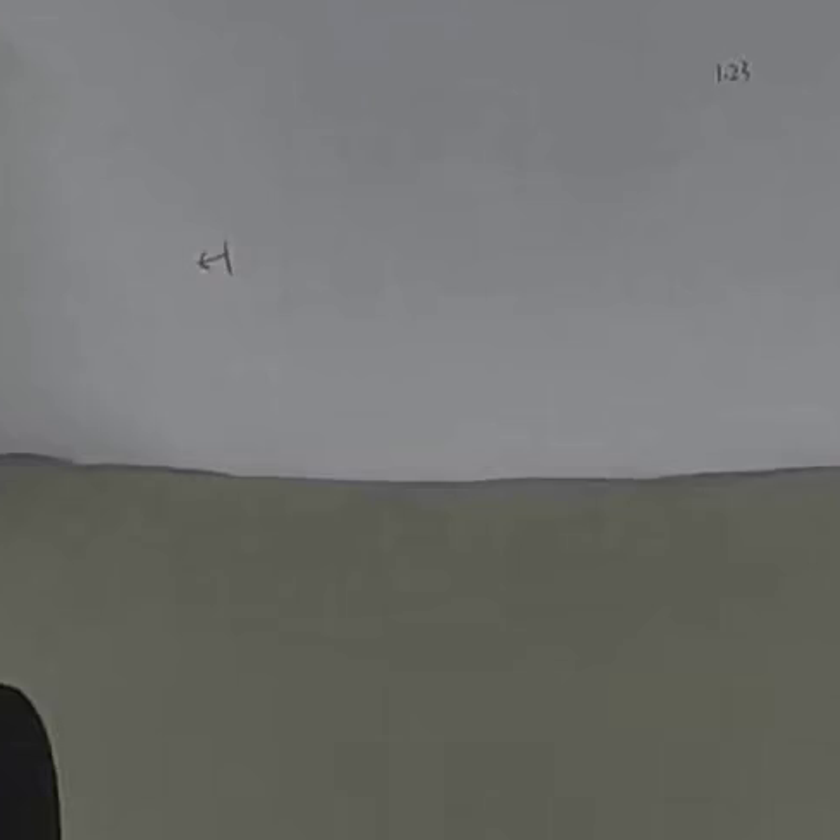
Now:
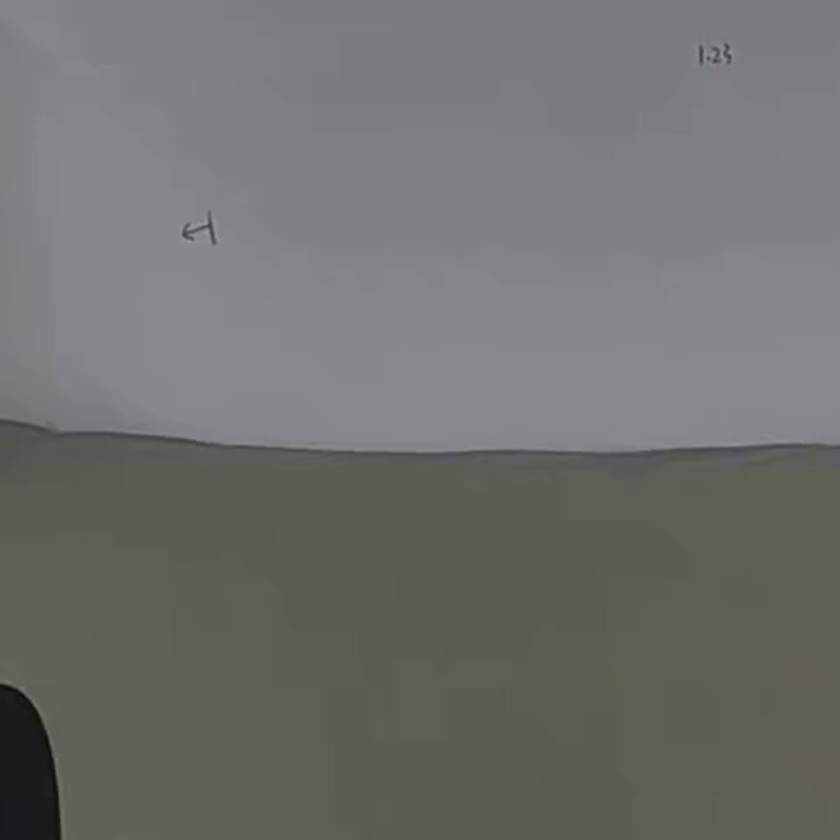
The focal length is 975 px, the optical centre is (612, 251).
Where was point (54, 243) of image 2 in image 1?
[70, 273]
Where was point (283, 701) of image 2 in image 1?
[299, 733]
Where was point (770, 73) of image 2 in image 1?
[788, 89]
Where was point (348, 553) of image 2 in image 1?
[367, 582]
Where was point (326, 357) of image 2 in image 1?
[345, 385]
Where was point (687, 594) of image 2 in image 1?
[713, 620]
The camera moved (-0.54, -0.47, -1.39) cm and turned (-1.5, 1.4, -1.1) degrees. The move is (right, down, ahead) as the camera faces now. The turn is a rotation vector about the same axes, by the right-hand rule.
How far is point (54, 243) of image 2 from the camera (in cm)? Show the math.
In image 1: (70, 273)
Lens distortion: too large to triangulate
Depth: about 115.3 cm
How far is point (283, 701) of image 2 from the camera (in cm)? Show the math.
In image 1: (299, 733)
Lens distortion: too large to triangulate
Depth: about 64.0 cm
